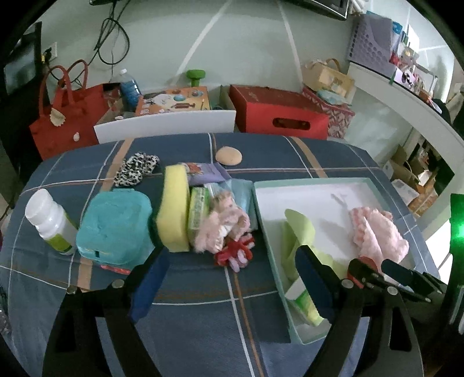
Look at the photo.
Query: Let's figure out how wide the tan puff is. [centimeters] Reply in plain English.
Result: 5.2 cm
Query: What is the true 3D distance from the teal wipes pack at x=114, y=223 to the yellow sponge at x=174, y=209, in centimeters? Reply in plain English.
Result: Somewhere around 6.3 cm.
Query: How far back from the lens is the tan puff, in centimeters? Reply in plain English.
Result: Roughly 33.3 cm.
